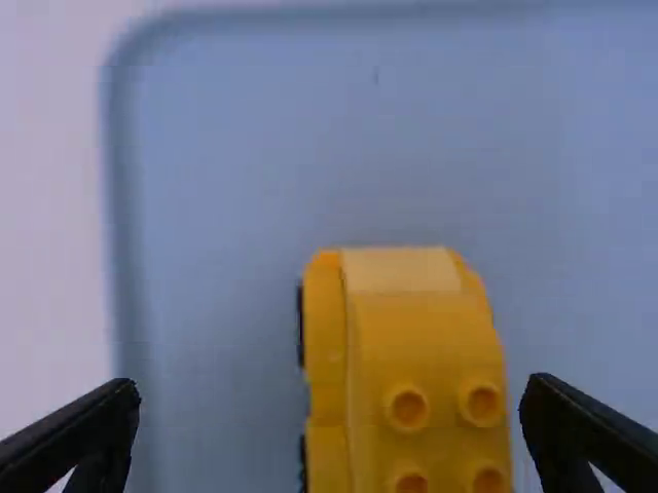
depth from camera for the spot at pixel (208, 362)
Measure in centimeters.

13.6

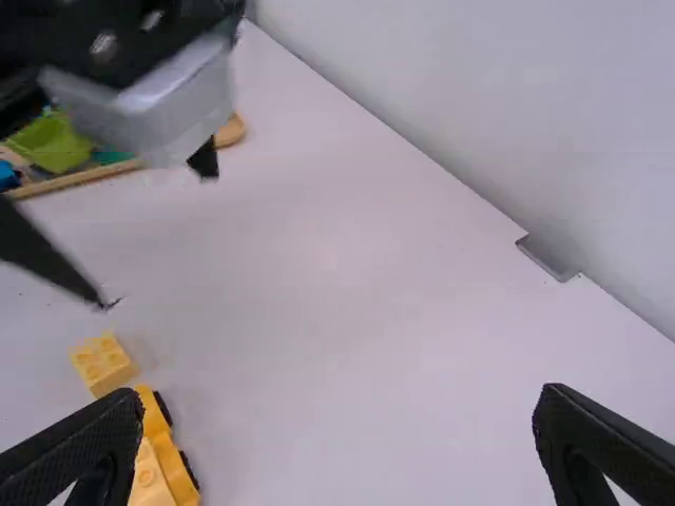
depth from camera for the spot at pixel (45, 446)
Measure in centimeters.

6.7

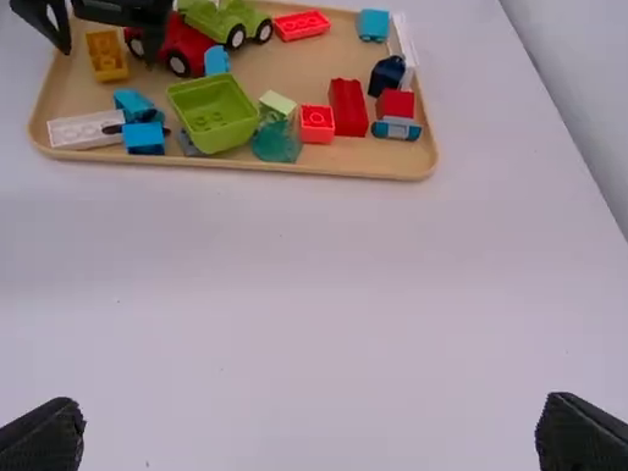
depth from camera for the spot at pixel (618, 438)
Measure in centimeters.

7.1

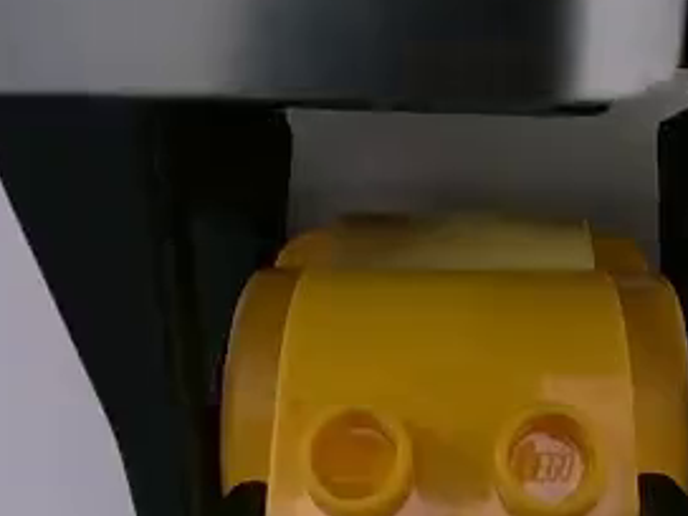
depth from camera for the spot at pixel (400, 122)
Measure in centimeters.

16.7

